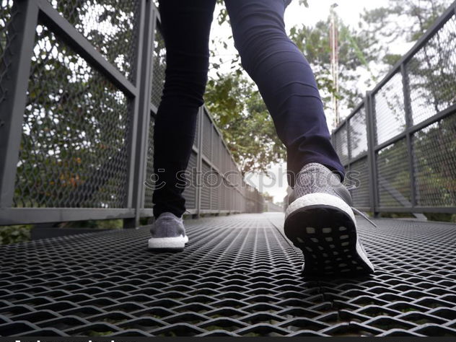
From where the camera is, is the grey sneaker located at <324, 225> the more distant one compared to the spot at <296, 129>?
no
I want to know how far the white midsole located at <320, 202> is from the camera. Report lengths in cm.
approximately 55.2 centimeters
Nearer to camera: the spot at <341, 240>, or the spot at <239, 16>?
the spot at <341, 240>
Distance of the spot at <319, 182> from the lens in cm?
approximately 60.2 centimeters
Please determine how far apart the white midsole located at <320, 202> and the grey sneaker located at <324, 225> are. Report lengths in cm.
approximately 3.3 centimeters
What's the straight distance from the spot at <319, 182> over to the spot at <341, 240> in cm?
approximately 9.6 centimeters
